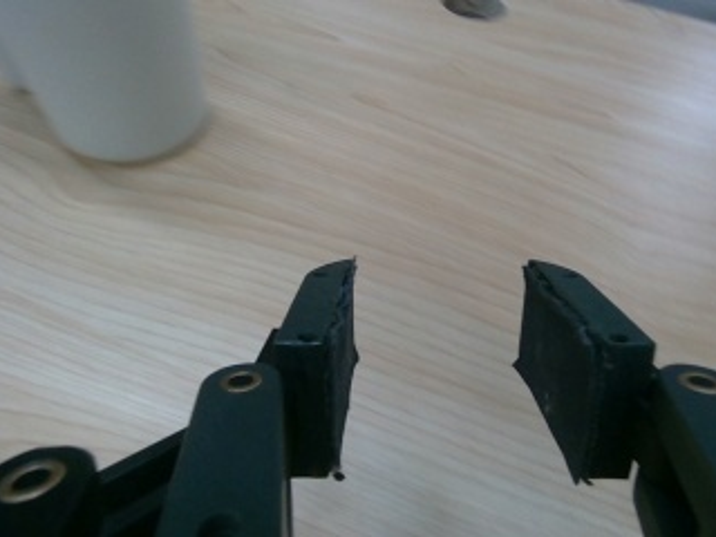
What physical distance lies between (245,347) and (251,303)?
0.019 metres

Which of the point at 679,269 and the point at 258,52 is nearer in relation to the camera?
the point at 679,269

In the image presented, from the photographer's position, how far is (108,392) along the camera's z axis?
16.6 centimetres

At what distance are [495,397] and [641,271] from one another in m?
0.096

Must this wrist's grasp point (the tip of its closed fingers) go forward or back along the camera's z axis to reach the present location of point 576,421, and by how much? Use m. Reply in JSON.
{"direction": "back", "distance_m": 0.035}

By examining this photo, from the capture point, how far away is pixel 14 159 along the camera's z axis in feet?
0.765

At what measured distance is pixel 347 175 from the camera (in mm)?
236

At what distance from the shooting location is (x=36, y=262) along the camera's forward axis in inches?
7.79

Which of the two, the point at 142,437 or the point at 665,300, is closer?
the point at 142,437

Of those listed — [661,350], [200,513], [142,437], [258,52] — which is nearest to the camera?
[200,513]

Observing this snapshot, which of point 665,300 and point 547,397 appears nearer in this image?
point 547,397

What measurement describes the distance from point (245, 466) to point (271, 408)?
0.035 ft

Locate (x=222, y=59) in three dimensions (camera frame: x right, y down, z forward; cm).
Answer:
(-7.9, -12.4, 29.4)

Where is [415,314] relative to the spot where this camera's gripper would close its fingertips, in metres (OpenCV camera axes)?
(0.004, 0.011, 0.077)

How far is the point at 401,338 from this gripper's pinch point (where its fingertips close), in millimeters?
73

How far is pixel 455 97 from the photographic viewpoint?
282mm

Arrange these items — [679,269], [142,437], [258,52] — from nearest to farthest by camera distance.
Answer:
[142,437]
[679,269]
[258,52]

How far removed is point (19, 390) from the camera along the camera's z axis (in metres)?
0.166

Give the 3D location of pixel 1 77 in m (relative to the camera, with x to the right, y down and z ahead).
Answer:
(-0.188, -0.101, 0.272)

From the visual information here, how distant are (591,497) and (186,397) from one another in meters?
0.135

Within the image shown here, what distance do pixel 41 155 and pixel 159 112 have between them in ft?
0.207

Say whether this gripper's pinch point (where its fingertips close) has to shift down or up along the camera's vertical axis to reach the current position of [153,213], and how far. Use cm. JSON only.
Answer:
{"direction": "up", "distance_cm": 3.0}

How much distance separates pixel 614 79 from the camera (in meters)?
0.304

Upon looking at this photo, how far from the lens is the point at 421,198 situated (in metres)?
0.228

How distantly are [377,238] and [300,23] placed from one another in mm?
194

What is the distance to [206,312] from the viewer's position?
18.6 cm

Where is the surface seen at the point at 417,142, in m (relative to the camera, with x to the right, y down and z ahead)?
(0.032, -0.066, 0.254)
